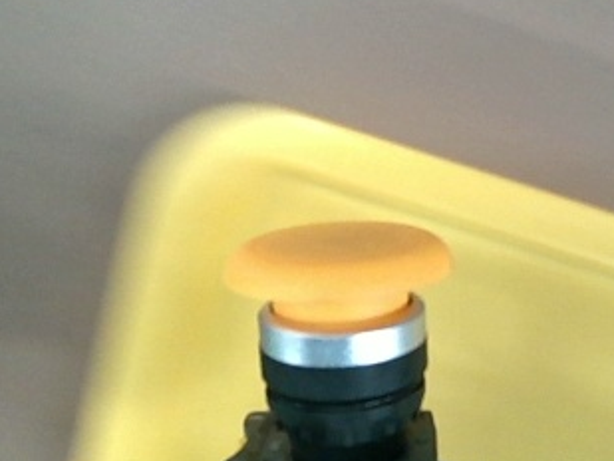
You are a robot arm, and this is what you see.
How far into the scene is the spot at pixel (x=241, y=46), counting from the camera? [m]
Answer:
Approx. 0.230 meters
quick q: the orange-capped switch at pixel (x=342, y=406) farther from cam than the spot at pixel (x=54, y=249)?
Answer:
No
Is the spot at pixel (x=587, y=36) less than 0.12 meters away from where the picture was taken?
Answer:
No
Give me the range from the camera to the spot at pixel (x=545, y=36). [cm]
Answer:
Approx. 21.7 centimeters
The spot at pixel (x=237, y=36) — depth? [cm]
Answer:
Approx. 23.0 centimeters
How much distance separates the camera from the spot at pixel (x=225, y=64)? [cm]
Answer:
Approx. 23.2 centimeters
